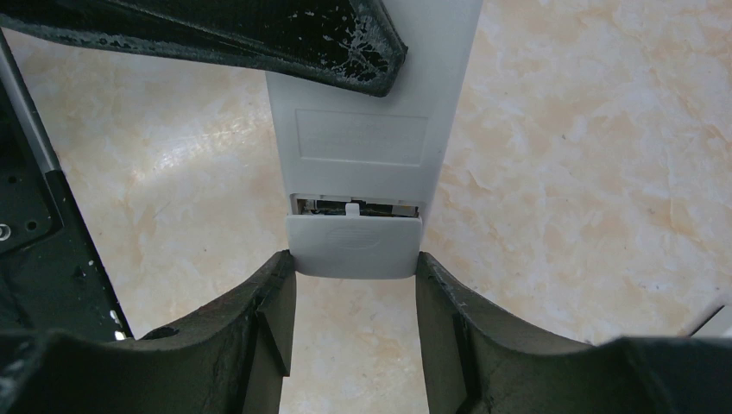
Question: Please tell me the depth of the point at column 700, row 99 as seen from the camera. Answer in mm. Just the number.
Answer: 340

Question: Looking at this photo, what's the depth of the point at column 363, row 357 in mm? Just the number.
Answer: 301

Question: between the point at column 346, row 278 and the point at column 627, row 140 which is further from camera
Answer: point at column 627, row 140

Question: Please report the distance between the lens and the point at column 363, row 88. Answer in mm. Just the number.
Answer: 89

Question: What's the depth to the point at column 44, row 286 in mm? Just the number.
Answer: 290

